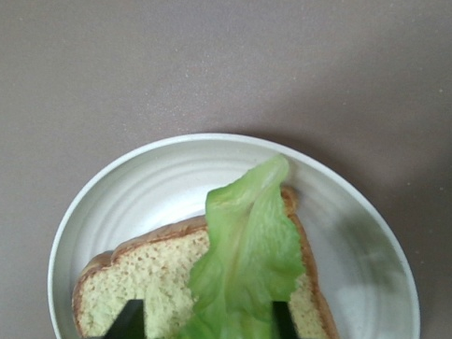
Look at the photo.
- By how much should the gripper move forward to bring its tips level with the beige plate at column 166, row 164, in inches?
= 1.4
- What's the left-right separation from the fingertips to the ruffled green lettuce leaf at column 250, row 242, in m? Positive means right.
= 0.018
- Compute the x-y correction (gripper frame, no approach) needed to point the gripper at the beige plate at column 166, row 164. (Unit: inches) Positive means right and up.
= (-1.0, 2.7)
